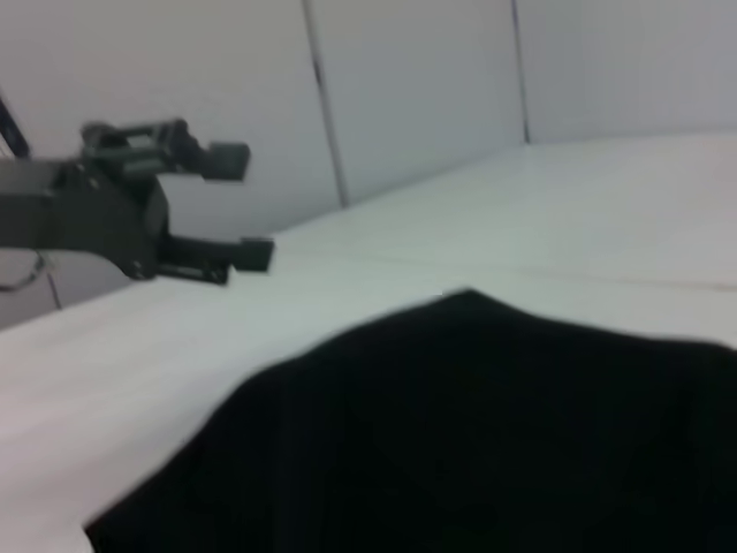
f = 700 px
estimated depth of point (184,351) (millimeters) ... 535
point (493,165) camera range (millimeters) ... 1101
d(point (493,165), point (671,145)) (millimeters) ... 261
point (275,213)/point (69,506) closer to camera ... point (69,506)
point (671,145) depth (from camera) (millimeters) ... 953
point (717,48) depth (millimeters) ... 945
